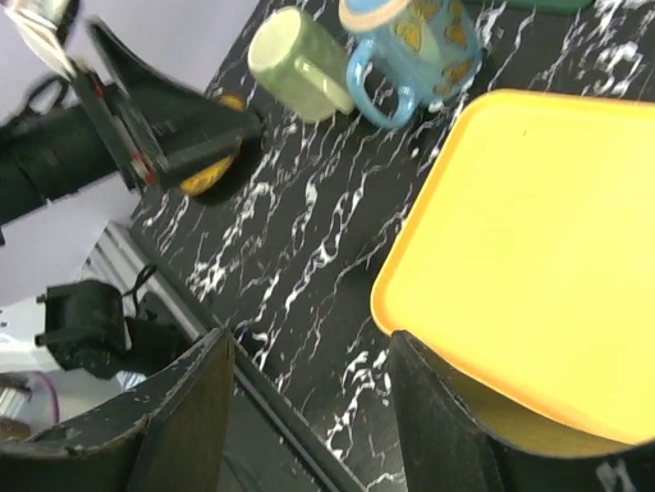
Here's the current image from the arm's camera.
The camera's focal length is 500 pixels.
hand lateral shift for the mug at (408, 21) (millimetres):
right 75
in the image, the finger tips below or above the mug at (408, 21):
below
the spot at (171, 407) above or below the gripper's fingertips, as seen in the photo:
below
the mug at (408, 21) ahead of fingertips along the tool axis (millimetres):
315
